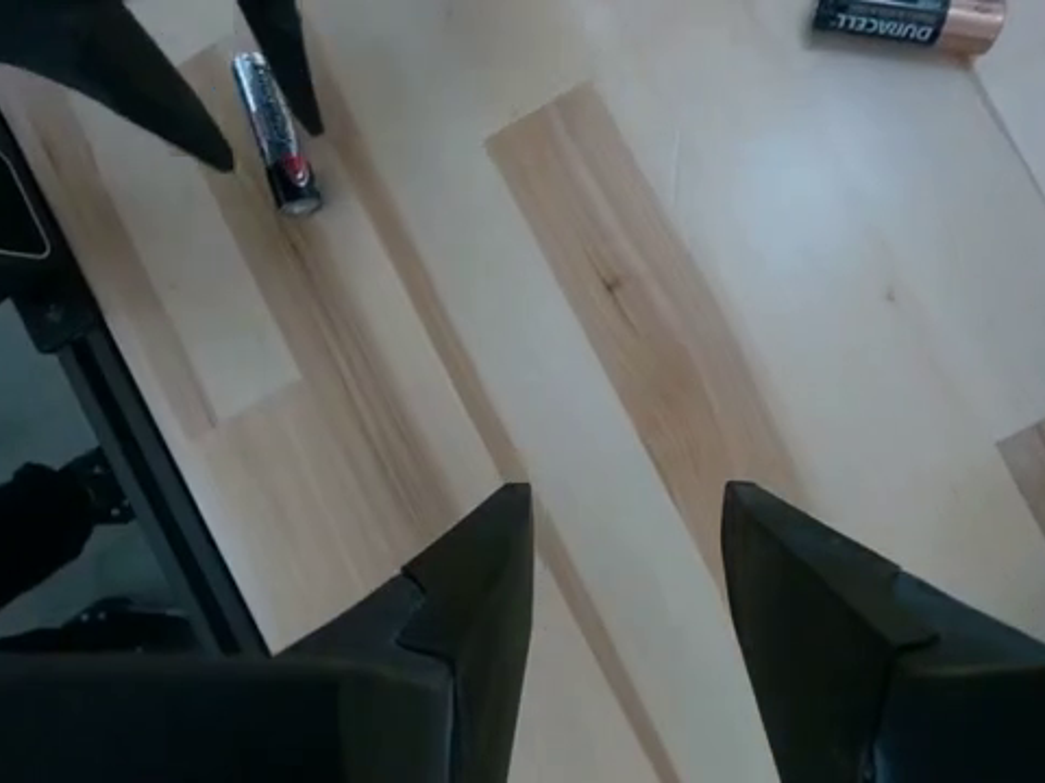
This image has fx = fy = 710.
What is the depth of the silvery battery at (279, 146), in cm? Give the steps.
True size ≈ 5.2 cm
Endpoints: (248, 52), (302, 211)
Size in pixels = sqrt((302 - 248)^2 + (211 - 52)^2) = 168 px
Distance = focal length * true size / size in pixels = 710 * 5.2 / 168 = 22.0 cm
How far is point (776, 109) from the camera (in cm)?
20.7
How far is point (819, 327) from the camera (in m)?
0.207
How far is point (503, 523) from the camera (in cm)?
8.9
